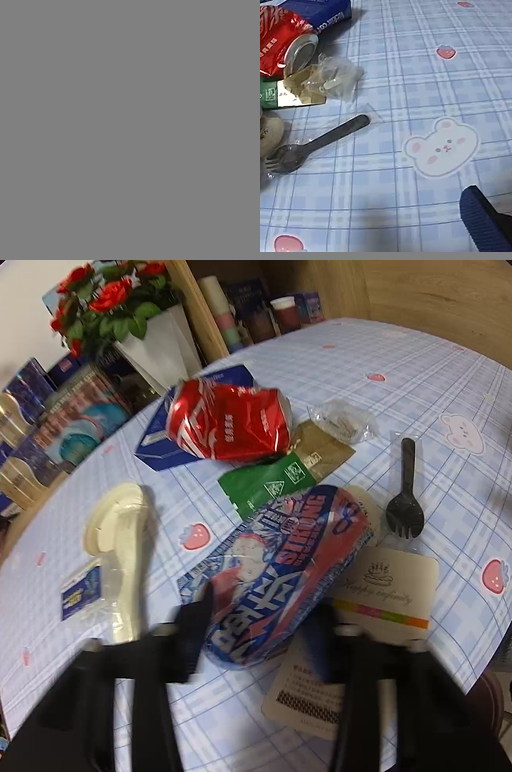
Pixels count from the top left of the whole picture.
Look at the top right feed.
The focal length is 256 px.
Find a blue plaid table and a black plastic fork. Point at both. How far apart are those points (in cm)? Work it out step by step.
Blue plaid table: pixel (504, 69), depth ≈ 26.2 cm
Black plastic fork: pixel (317, 144), depth ≈ 23.5 cm
Offset in the image plane ≈ 22.4 cm
Depth offset = 26.2 − 23.5 = 2.7 cm
Distance = √(offset in the image plane² + depth offset²) = √(22.4² + 2.7²) = 22.6 cm
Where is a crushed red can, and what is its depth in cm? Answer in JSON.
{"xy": [272, 40], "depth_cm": 30.3}
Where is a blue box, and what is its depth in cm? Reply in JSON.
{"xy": [317, 7], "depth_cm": 36.1}
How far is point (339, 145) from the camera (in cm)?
23.2
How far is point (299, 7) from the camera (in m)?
0.375
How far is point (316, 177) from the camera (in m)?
0.214
